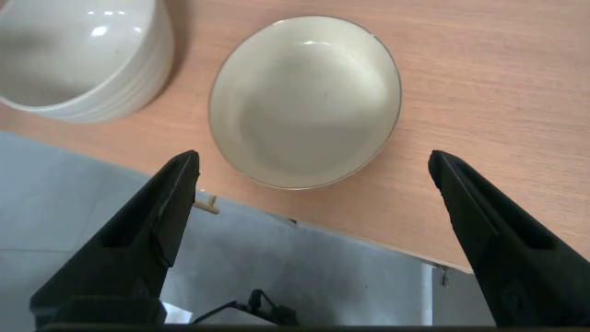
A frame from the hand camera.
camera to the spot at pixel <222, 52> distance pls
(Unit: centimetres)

28.3

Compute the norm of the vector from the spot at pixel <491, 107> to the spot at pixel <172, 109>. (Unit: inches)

10.2

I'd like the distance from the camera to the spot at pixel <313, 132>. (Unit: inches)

9.4

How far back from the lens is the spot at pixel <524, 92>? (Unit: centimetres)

22.7

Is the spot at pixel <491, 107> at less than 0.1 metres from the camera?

No

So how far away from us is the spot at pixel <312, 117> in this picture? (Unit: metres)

0.245

